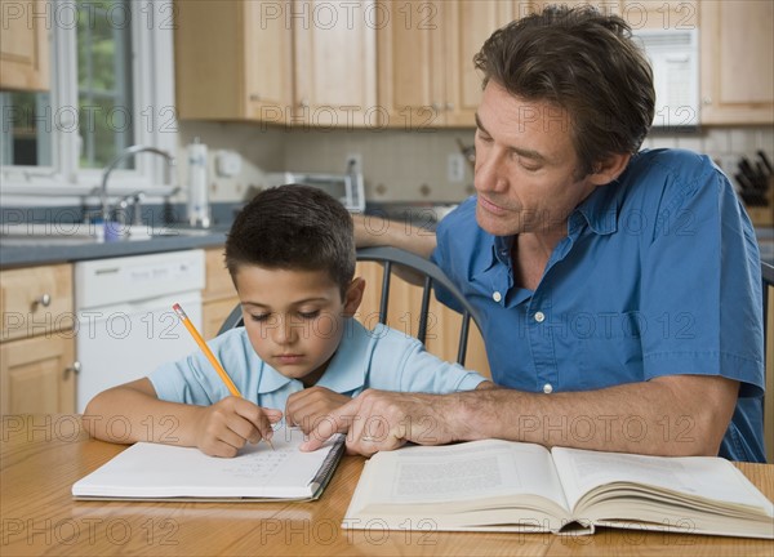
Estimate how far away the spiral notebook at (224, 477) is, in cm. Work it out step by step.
Edge pixels: (71, 486), (332, 476)
Physical size ≈ 25.3 cm
Apparent size = √((332 - 71)² + (486 - 476)²) = 261 px
Focal length ≈ 1030 px
Depth = focal length · physical size / apparent size = 1030 · 25.3 / 261 = 99.8 cm
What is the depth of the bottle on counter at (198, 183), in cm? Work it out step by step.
Edge pixels: (196, 137), (199, 228)
Physical size ≈ 37.8 cm
Apparent size = √((199 - 196)² + (228 - 137)²) = 91 px
Depth = focal length · physical size / apparent size = 1030 · 37.8 / 91 = 427.8 cm
